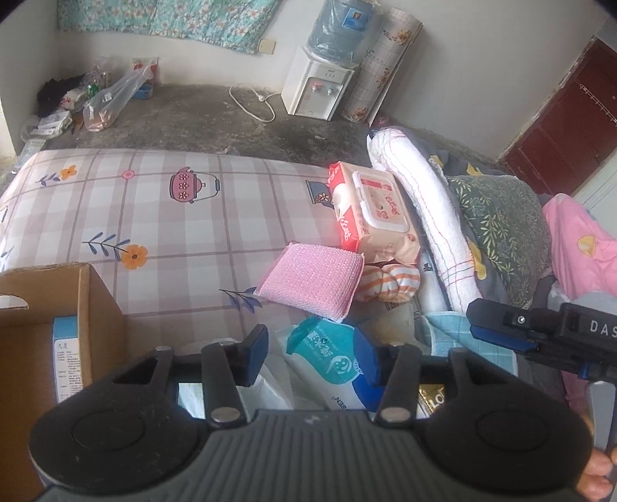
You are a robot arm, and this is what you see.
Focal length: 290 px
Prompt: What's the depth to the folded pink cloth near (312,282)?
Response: 317 millimeters.

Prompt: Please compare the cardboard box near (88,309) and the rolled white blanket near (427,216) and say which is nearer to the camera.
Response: The cardboard box.

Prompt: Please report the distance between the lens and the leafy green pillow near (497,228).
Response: 426 millimeters.

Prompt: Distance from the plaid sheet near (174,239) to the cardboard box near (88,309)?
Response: 188 millimeters.

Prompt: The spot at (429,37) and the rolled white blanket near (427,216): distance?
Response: 1611 millimeters.

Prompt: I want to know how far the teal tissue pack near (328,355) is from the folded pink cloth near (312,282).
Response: 83 millimeters.

